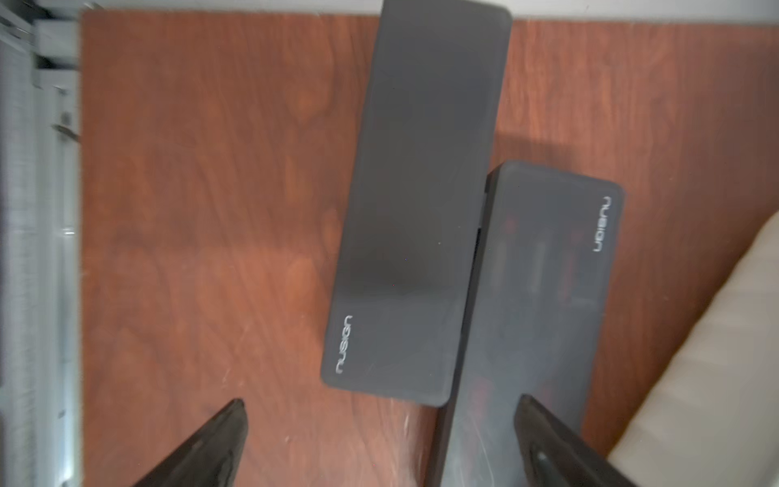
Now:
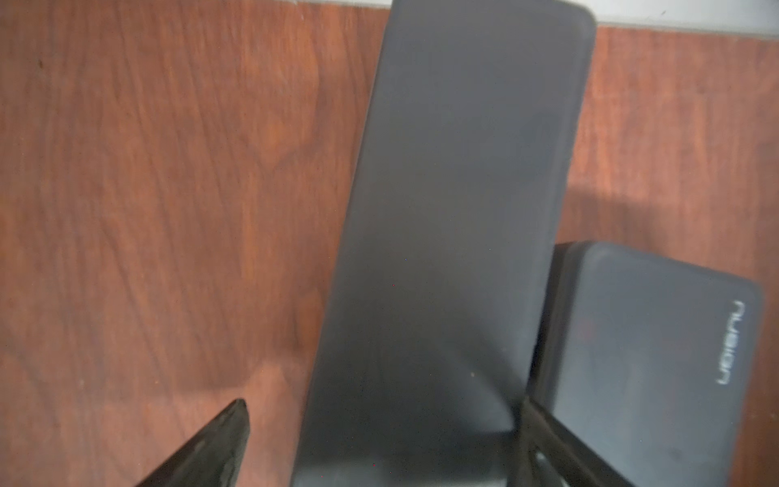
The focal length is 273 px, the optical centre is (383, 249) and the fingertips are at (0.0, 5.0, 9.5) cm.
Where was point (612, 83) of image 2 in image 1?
[539, 60]
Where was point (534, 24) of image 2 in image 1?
[473, 21]
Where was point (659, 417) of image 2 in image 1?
[553, 274]
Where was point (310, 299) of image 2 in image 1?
[330, 214]
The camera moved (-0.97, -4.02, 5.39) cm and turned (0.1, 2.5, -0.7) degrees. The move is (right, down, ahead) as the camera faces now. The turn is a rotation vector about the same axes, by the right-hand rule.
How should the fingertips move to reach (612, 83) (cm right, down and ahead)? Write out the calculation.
In image 1: (539, 60)
Lens distortion: small
Without the rotation = (539, 60) rotated by (-0.1, -2.5, 0.7) degrees = (526, 67)
Shift in x = 526 - 612 = -86 px
Pixels from centre = 526 - 383 = 143 px
Depth = (focal length * move right - pixels from centre * move ahead) / shift = (273 * (-0.97) - 143 * 5.39) / (-86) = (-264.81 - 770.77) / (-86) = -1035.58 / (-86) = 12.0 cm
Right of the camera ≈ 10.1 cm
Down from the camera ≈ -6.8 cm
From the fingertips = (right, down, depth) - fingertips = (10.1, -6.8, 12.0) - (0.0, 5.0, 9.5) = (10.1, -11.8, 2.5) cm
If I closed now, would that point be between the fingertips? no
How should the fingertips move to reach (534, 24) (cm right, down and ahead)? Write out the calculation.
In image 1: (473, 21)
Lens distortion: small
Without the rotation = (473, 21) rotated by (-0.1, -2.5, 0.7) degrees = (463, 26)
Shift in x = 463 - 534 = -71 px
Pixels from centre = 463 - 383 = 80 px
Depth = (focal length * move right - pixels from centre * move ahead) / shift = (273 * (-0.97) - 80 * 5.39) / (-71) = (-264.81 - 431.2) / (-71) = -696.01 / (-71) = 9.8 cm
Right of the camera ≈ 5.4 cm
Down from the camera ≈ -7.6 cm
From the fingertips = (right, down, depth) - fingertips = (5.4, -7.6, 9.8) - (0.0, 5.0, 9.5) = (5.4, -12.6, 0.3) cm
If I closed now, would that point be between the fingertips? no
